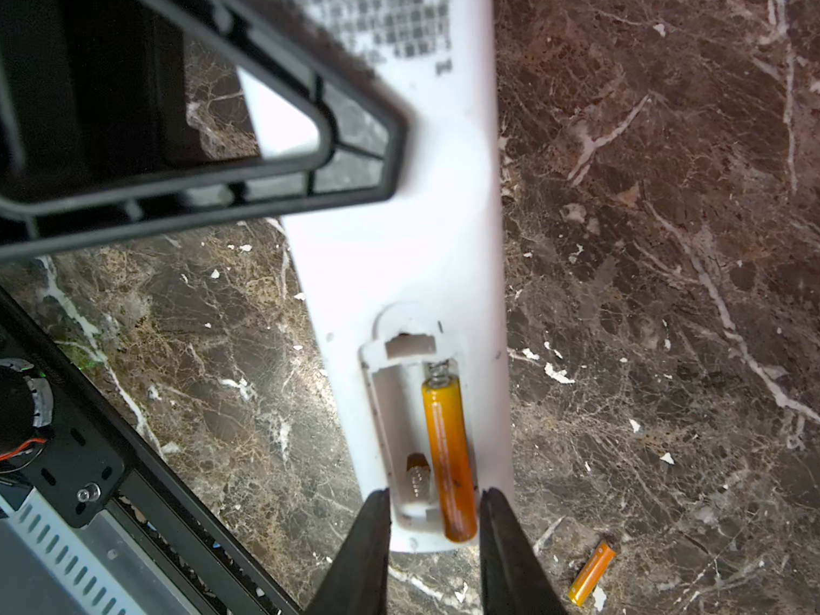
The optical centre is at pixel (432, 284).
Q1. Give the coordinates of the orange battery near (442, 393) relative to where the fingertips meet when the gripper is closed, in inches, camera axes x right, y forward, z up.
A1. (0.1, 0.0, 1.1)

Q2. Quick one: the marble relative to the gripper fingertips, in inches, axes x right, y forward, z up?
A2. (7.5, 5.4, 6.5)

